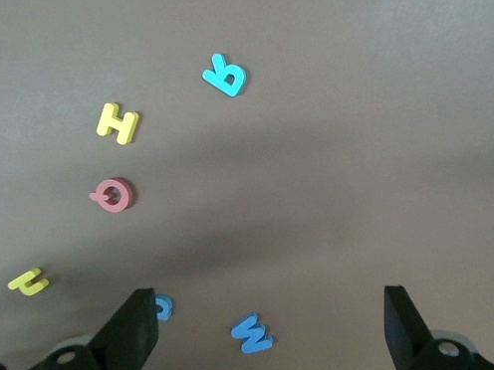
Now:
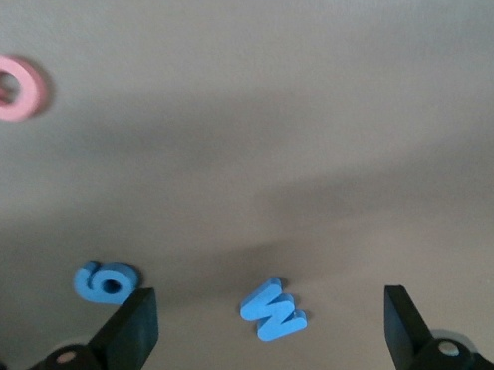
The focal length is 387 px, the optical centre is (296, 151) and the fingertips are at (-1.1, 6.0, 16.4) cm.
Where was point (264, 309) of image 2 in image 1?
[246, 332]
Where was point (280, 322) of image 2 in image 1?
[255, 342]
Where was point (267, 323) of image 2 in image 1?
[247, 341]
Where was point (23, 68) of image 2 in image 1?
[121, 184]
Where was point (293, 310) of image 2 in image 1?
[264, 334]
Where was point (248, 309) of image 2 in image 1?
[236, 331]
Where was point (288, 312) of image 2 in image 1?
[260, 335]
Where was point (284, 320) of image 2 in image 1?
[258, 340]
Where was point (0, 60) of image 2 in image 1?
[110, 181]
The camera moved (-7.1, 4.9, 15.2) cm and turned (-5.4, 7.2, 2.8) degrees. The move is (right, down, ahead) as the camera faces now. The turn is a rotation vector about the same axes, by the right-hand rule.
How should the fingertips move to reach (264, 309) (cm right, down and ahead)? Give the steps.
Match in image 1: (246, 332)
Lens distortion: small
With the camera's turn undone = (246, 332) rotated by (5.4, -7.2, -2.8) degrees = (206, 296)
Parallax in x = 206 - 264 = -58 px
Pixels from centre = 206 - 296 = -90 px
Depth = (focal length × move right - pixels from centre × move ahead) / parallax = (387 × (-7.1) - (-90) × 15.2) / (-58) = (-2747.7 - (-1368)) / (-58) = -1379.7 / (-58) = 23.8 cm
Right of the camera = (x - centre x) × depth / focal length = (264 - 296) × 23.8 / 387 = -2.0 cm
Down from the camera = (y - centre y) × depth / focal length = (309 - 151) × 23.8 / 387 = 9.7 cm
Offset = (right, down, depth) - fingertips = (-2.0, 9.7, 23.8) - (-1.1, 6.0, 16.4) = (-0.9, 3.7, 7.4) cm
Between the fingers? no
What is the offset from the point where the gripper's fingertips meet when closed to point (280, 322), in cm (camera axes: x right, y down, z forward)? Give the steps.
Match in image 1: (255, 342)
Lens distortion: small
With the camera's turn undone = (255, 342) rotated by (5.4, -7.2, -2.8) degrees = (216, 305)
Parallax in x = 216 - 280 = -64 px
Pixels from centre = 216 - 296 = -80 px
Depth = (focal length × move right - pixels from centre × move ahead) / parallax = (387 × (-7.1) - (-80) × 15.2) / (-64) = (-2747.7 - (-1216)) / (-64) = -1531.7 / (-64) = 23.9 cm
Right of the camera = (x - centre x) × depth / focal length = (280 - 296) × 23.9 / 387 = -1.0 cm
Down from the camera = (y - centre y) × depth / focal length = (322 - 151) × 23.9 / 387 = 10.6 cm
Offset = (right, down, depth) - fingertips = (-1.0, 10.6, 23.9) - (-1.1, 6.0, 16.4) = (0.1, 4.6, 7.5) cm
Between the fingers? no
